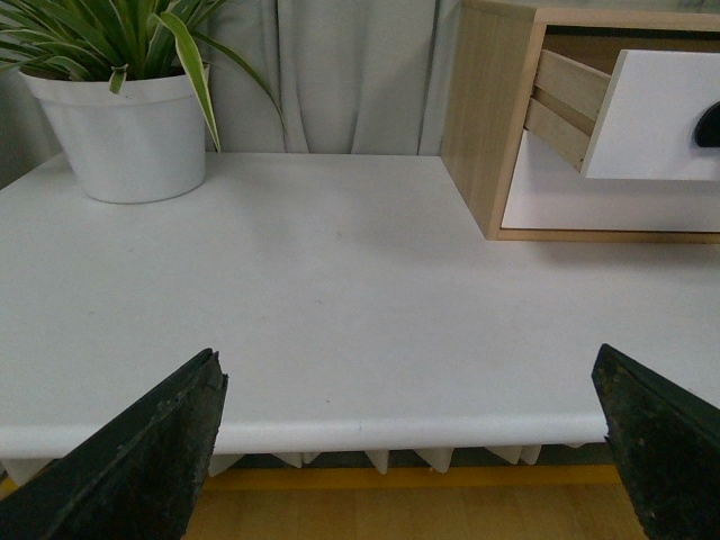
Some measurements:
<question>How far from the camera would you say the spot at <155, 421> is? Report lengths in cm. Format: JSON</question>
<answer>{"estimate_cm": 7.3}</answer>
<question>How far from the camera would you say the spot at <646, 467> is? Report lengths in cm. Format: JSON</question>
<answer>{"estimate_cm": 8.1}</answer>
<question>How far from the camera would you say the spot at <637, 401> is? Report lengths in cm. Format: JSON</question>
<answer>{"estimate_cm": 8.3}</answer>
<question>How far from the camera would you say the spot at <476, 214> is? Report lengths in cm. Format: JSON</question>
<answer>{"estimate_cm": 50.3}</answer>
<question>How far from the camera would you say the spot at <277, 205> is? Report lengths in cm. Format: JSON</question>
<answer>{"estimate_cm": 53.0}</answer>
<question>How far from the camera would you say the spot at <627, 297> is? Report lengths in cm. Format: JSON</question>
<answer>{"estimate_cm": 38.9}</answer>
